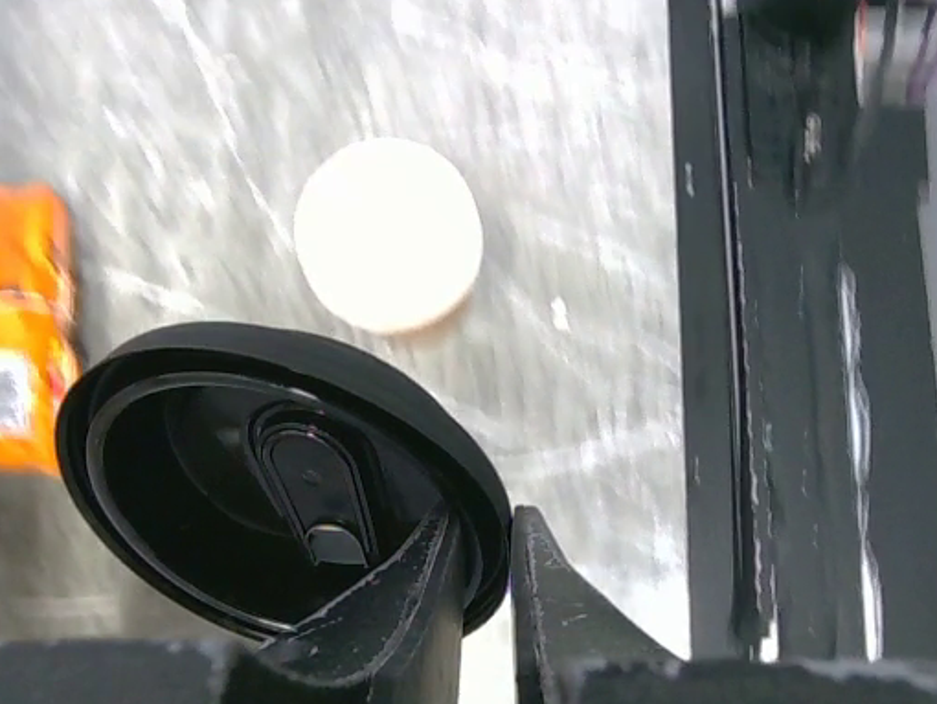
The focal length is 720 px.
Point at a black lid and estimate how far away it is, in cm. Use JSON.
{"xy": [252, 467], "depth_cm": 15.7}
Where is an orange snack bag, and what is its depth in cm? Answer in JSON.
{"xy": [6, 366], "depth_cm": 36.9}
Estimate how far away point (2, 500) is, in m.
0.422
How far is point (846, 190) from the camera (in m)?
0.447
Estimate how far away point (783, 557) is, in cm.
41.8
